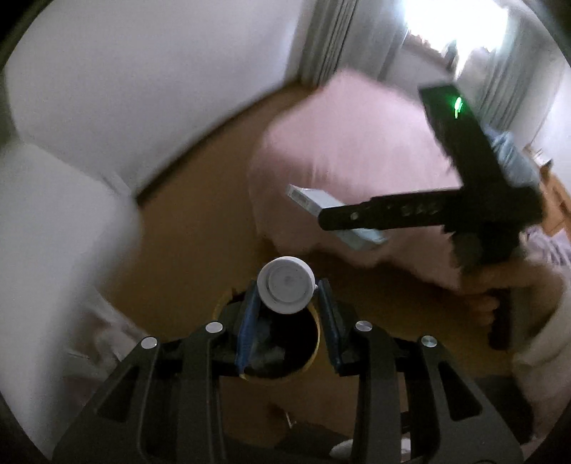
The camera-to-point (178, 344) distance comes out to 2.5 inches.
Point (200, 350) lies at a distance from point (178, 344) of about 0.5 inches.
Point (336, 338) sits 2.8 inches from the camera.
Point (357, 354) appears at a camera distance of 2.5 inches.
